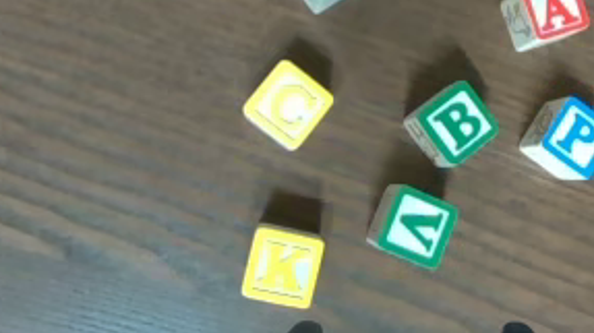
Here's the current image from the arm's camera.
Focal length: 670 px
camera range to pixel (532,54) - 34 cm.
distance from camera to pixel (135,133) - 33 cm.
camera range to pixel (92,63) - 33 cm.
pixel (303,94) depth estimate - 30 cm.
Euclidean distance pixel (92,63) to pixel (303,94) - 10 cm.
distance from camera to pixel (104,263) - 32 cm.
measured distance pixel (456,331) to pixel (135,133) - 18 cm.
